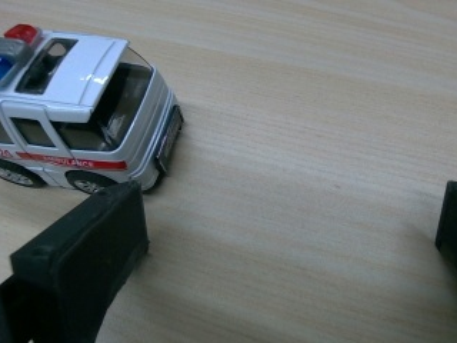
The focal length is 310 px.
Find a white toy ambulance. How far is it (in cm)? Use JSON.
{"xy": [72, 119], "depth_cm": 7.6}
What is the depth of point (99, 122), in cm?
8.3
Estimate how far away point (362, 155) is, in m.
0.113
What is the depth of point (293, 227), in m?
0.100
